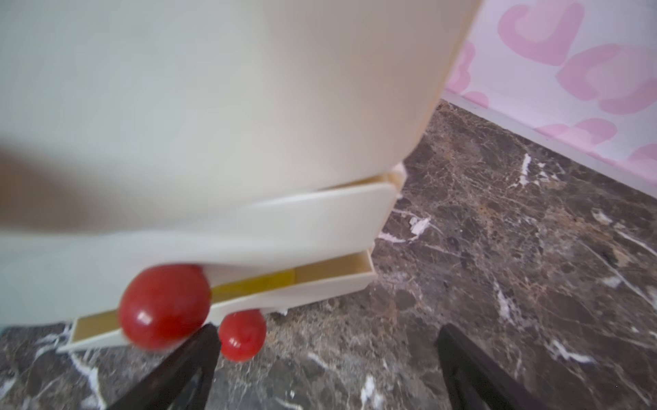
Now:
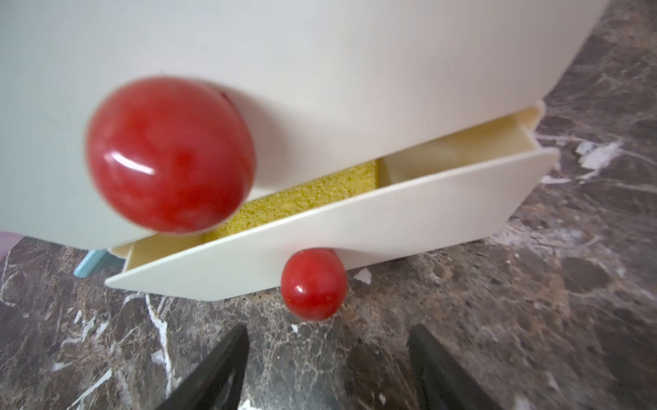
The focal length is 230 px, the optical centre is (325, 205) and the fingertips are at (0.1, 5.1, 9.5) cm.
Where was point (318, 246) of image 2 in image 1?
[248, 308]
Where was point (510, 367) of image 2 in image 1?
[366, 359]
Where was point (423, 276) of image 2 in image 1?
[321, 306]
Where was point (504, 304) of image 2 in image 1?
[365, 321]
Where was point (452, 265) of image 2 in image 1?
[339, 298]
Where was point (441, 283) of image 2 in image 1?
[332, 310]
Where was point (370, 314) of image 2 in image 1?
[286, 337]
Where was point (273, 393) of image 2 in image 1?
[211, 408]
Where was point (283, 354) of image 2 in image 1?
[219, 377]
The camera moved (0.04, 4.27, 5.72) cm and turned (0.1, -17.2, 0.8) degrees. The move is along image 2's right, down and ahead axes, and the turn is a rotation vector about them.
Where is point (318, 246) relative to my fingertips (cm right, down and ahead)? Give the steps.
In image 1: (248, 308)
Lens distortion: small, but non-square pixels can throw off triangulation
Estimated depth ~ 9.6 cm
Right of the camera = (x - centre x) * depth / focal length = (318 - 325) * 9.6 / 230 = -0.3 cm
Down from the camera = (y - centre y) * depth / focal length = (246 - 205) * 9.6 / 230 = 1.7 cm
Offset = (right, down, depth) - fingertips = (-0.3, 1.7, 9.6) - (0.1, 5.1, 9.5) = (-0.4, -3.4, 0.1) cm
Between the fingers? no
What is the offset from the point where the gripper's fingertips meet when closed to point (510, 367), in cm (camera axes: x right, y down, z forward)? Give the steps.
In image 1: (366, 359)
Lens distortion: small
With the camera's turn undone = (366, 359) rotated by (-0.1, 17.2, -0.8) degrees = (446, 375)
Shift in x = 446 - 510 = -64 px
Pixels from centre = 446 - 325 = 121 px
Depth = (focal length * move right - pixels from centre * move ahead) / shift = (230 * 0.04 - 121 * 5.72) / (-64) = (9.2 - 692.12) / (-64) = -682.92 / (-64) = 10.7 cm
Right of the camera ~ 8.6 cm
Down from the camera ~ 7.1 cm
Offset = (right, down, depth) - fingertips = (8.6, 7.1, 10.7) - (0.1, 5.1, 9.5) = (8.5, 2.0, 1.2) cm
Between the fingers? no
